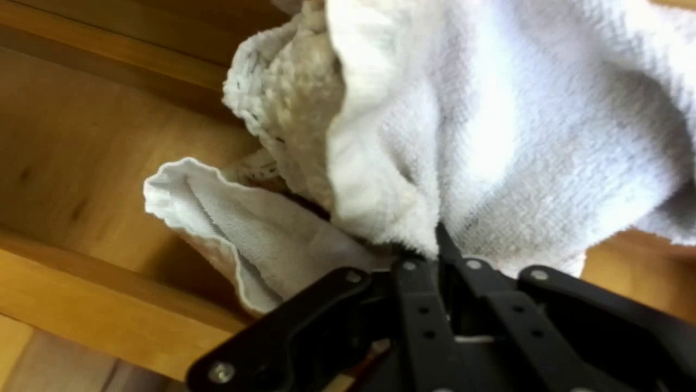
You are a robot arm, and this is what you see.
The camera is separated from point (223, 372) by 8.4 centimeters.
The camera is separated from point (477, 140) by 13.4 centimeters.
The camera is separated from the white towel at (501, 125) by 13.6 centimeters.
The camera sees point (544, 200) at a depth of 13.8 centimeters.
